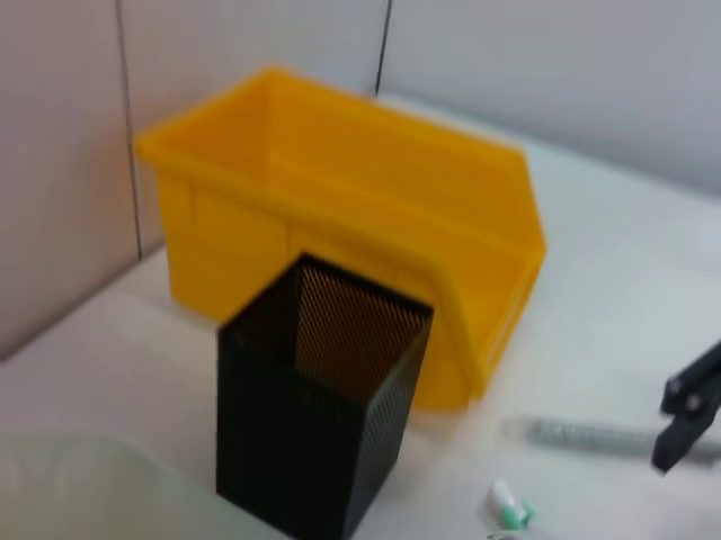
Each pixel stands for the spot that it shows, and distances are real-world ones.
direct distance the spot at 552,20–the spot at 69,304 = 52.8 cm.
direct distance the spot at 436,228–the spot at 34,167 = 24.9 cm.
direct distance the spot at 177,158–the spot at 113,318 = 13.2 cm.
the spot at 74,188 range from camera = 40.6 cm.
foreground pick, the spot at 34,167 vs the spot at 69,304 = The spot at 34,167.
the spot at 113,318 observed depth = 44.1 cm.
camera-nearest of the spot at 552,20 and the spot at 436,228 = The spot at 436,228.
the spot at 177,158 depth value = 36.6 cm.
